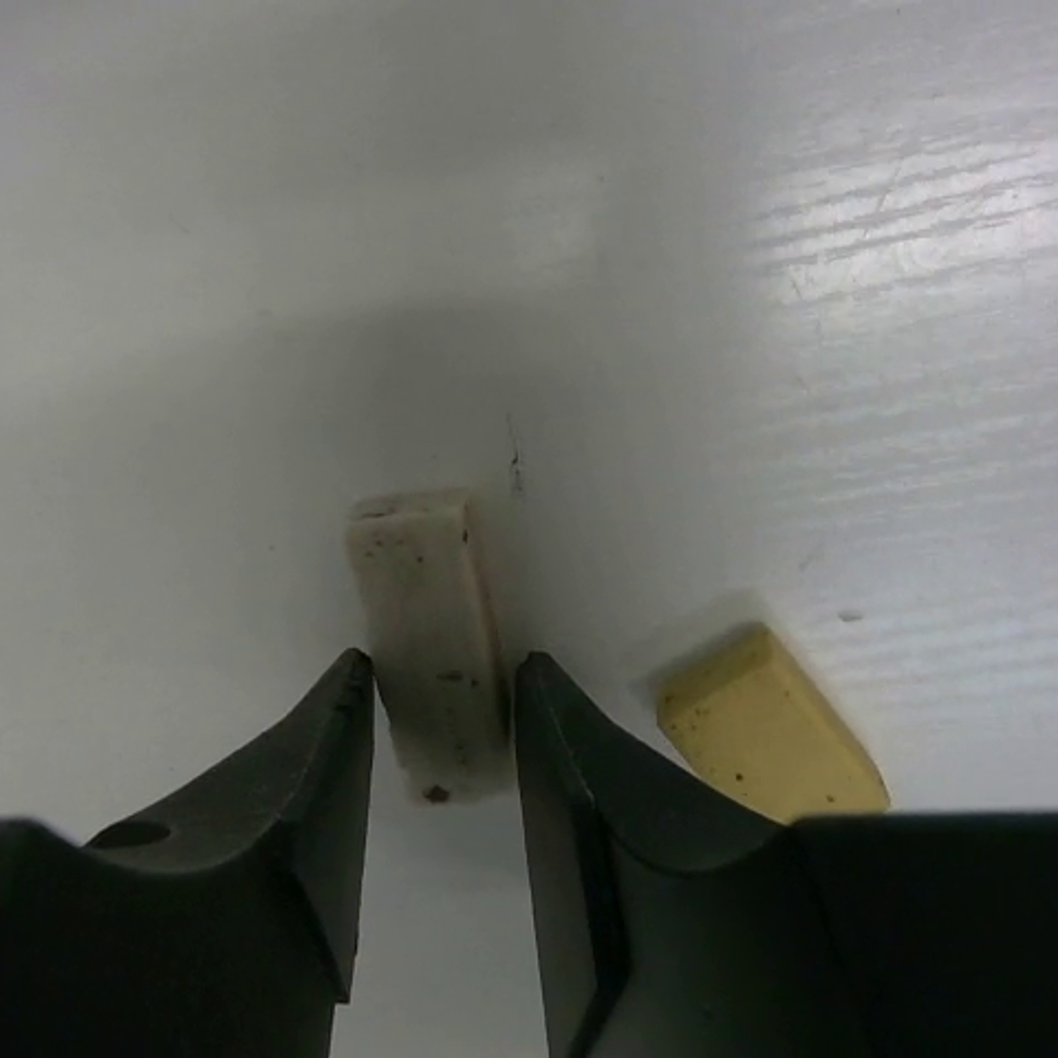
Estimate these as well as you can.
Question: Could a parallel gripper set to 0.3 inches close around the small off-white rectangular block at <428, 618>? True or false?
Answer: false

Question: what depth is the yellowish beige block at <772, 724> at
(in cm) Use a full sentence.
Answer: In camera coordinates, the yellowish beige block at <772, 724> has a depth of 13.2 centimetres.

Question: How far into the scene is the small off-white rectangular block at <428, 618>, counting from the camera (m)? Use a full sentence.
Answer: Measured from the camera, the small off-white rectangular block at <428, 618> is 0.133 metres away.

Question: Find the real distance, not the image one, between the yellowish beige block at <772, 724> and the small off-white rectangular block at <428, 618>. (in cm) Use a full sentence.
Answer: As the crow flies, the yellowish beige block at <772, 724> to the small off-white rectangular block at <428, 618> is 5.5 centimetres.

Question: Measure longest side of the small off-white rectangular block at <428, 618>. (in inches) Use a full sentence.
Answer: The length of the small off-white rectangular block at <428, 618> is about 2.0 inches.

